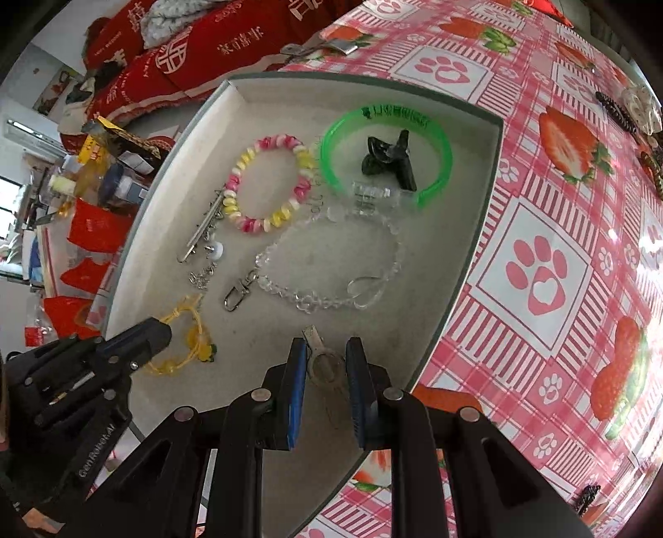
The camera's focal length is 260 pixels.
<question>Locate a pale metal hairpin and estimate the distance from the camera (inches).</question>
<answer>[325, 368], 5.0 inches</answer>
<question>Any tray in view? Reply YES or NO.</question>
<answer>YES</answer>
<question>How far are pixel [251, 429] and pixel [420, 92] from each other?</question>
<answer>around 6.9 inches</answer>
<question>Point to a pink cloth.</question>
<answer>[539, 269]</answer>
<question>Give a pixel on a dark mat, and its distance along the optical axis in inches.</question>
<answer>not in frame</answer>
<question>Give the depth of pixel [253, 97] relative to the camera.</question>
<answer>around 6.6 inches</answer>
